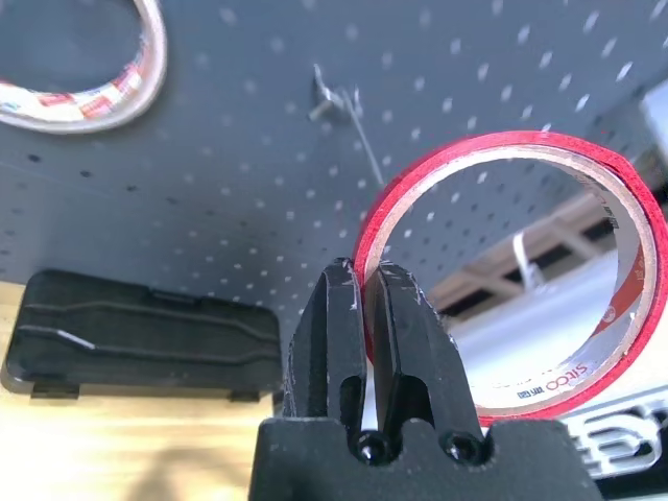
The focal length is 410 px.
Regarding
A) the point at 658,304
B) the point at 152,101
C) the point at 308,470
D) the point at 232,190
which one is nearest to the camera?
the point at 308,470

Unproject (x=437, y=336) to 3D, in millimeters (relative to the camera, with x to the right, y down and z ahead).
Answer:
(24, 18, 89)

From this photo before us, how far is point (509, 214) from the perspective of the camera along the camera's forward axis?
33.4 centimetres

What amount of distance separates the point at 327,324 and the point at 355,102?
16.5 centimetres

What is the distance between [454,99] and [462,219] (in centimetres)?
11.8

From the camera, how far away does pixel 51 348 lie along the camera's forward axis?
27.2 centimetres

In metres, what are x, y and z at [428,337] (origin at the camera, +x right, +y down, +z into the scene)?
(0.022, 0.018, 0.089)

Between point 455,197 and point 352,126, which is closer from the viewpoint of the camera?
point 352,126

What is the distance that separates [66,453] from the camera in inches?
10.82

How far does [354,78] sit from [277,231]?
0.409 feet

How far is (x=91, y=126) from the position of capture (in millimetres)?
191

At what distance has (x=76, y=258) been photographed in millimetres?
286

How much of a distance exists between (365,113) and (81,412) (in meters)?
0.279

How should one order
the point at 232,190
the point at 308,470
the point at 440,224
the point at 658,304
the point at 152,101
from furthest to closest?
the point at 440,224
the point at 232,190
the point at 152,101
the point at 658,304
the point at 308,470

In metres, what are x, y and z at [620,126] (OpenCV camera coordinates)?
(0.200, -0.085, 0.275)

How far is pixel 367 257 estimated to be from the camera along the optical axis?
120 millimetres

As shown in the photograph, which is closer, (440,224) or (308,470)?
(308,470)

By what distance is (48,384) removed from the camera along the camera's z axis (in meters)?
0.266

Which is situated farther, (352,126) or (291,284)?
(291,284)

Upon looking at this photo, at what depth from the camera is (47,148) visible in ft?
0.701

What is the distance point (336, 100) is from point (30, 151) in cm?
16.2

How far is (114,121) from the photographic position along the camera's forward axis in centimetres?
19.3

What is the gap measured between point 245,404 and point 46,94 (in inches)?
11.17
